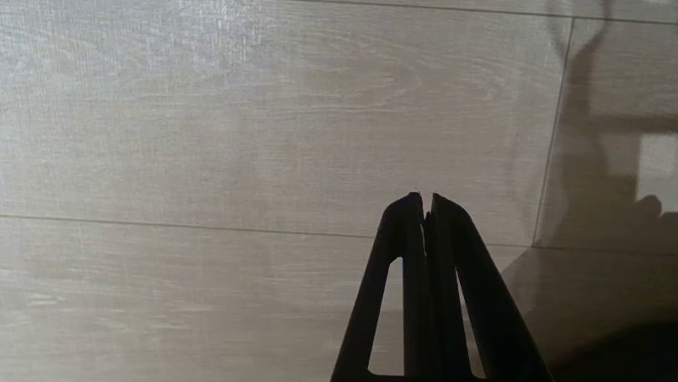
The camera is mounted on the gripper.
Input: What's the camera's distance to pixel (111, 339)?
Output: 55.2 cm.
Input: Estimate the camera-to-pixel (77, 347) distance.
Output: 55.9 cm.
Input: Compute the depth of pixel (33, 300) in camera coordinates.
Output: 54.6 cm.
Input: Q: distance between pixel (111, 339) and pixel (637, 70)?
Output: 54.0 cm.
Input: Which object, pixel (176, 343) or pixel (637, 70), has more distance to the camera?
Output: Pixel (176, 343).
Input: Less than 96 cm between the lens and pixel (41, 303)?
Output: Yes.
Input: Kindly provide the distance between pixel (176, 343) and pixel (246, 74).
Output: 27.6 cm.
